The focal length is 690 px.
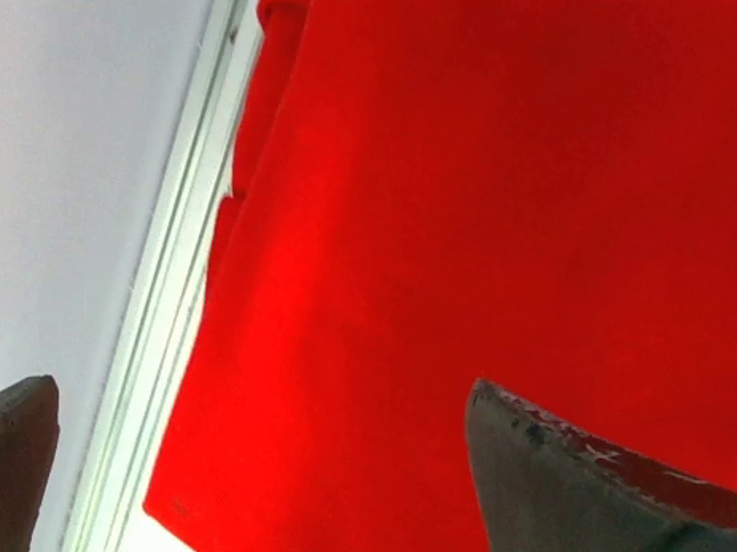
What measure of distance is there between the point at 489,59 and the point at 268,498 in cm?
16.4

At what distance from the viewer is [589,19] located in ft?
0.614

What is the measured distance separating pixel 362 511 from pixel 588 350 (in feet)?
0.302

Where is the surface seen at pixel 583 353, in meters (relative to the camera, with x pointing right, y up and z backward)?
(0.057, -0.022, -0.195)

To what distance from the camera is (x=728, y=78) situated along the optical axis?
0.577 ft

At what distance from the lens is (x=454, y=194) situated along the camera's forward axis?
8.05 inches

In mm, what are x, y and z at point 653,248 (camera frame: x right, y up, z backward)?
(71, 7, -186)

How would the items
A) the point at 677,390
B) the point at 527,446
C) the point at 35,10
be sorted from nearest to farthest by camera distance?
the point at 527,446 < the point at 677,390 < the point at 35,10

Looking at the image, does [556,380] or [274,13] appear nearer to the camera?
[556,380]

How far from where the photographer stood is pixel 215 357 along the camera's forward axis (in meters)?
0.247

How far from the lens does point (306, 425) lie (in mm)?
238

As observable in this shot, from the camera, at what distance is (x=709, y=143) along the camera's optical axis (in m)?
0.179

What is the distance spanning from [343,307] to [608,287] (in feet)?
0.260

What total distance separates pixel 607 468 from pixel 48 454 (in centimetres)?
10.5

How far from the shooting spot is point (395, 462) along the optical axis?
224 mm

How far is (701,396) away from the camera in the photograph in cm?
18.5

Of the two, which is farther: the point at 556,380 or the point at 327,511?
the point at 327,511

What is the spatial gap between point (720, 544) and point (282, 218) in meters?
0.179

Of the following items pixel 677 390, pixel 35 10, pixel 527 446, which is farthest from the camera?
pixel 35 10

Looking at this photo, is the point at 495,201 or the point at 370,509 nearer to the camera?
the point at 495,201

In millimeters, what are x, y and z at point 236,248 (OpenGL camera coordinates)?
(-47, 9, -238)

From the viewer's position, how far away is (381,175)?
0.213 m

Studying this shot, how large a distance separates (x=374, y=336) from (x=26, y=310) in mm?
156
